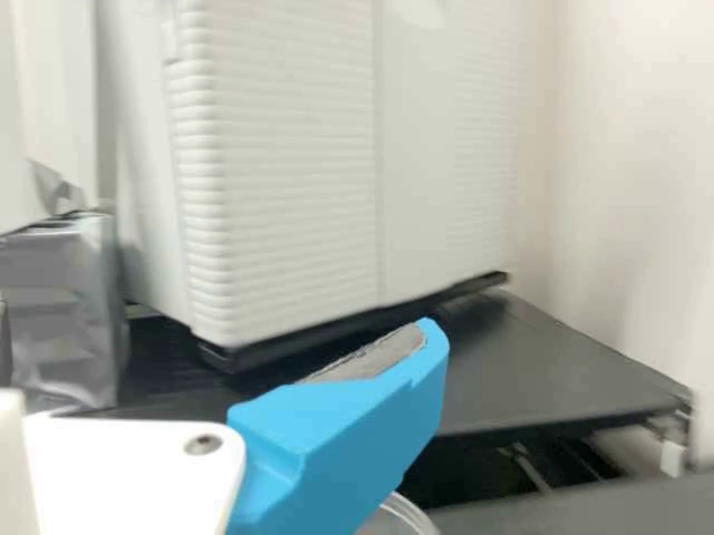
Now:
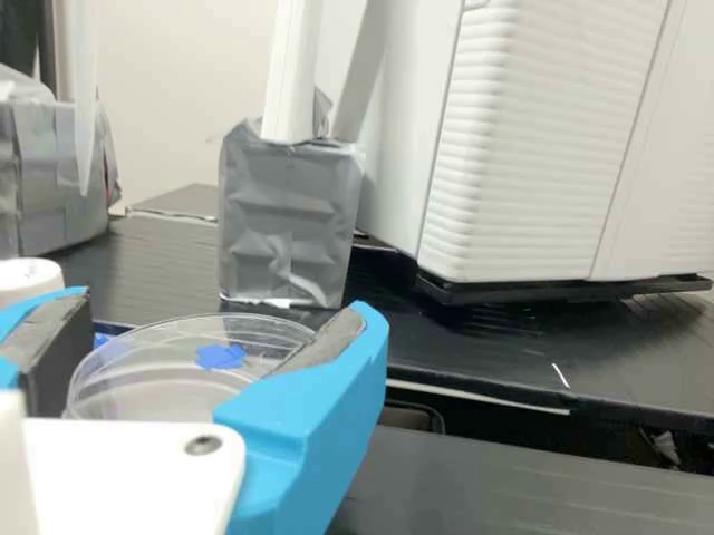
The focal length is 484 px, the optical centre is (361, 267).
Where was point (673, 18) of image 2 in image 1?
[386, 48]
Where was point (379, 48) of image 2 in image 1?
[114, 109]
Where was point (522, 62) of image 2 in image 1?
[235, 112]
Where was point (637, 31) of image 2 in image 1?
[353, 66]
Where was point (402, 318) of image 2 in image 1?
[193, 394]
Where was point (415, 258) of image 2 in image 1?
[190, 328]
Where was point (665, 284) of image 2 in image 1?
[462, 290]
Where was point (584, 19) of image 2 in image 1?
[290, 62]
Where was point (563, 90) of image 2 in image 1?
[292, 133]
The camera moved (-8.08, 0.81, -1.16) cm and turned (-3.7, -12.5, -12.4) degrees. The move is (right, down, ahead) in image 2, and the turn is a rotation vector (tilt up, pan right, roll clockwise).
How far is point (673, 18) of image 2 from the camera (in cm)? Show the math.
Match in image 1: (386, 48)
Lens distortion: small
With the camera's turn undone = (386, 48) rotated by (3.7, 12.5, 12.4) degrees = (552, 21)
Disparity in x = 552 - 673 = -121 px
Pixels from centre = 552 - 361 = 191 px
Depth = (focal length * move right - pixels from centre * move ahead) / disparity = (484 * (-8.08) - 191 * (-1.16)) / (-121) = (-3910.72 - (-221.56)) / (-121) = -3689.16 / (-121) = 30.5 cm
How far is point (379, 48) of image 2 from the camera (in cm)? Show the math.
Match in image 1: (114, 109)
Lens distortion: small
With the camera's turn undone = (114, 109) rotated by (3.7, 12.5, 12.4) degrees = (270, 51)
Disparity in x = 270 - 379 = -109 px
Pixels from centre = 270 - 361 = -91 px
Depth = (focal length * move right - pixels from centre * move ahead) / disparity = (484 * (-8.08) - (-91) * (-1.16)) / (-109) = (-3910.72 - 105.56) / (-109) = -4016.28 / (-109) = 36.8 cm
